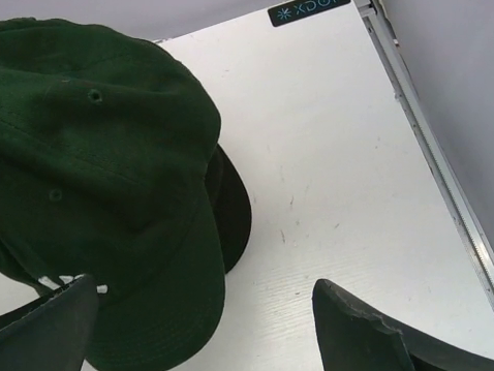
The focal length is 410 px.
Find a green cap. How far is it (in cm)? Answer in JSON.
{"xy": [97, 129], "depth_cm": 20.3}
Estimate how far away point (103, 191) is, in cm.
20.3
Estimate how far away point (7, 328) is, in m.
0.094
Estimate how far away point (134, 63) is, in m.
0.228
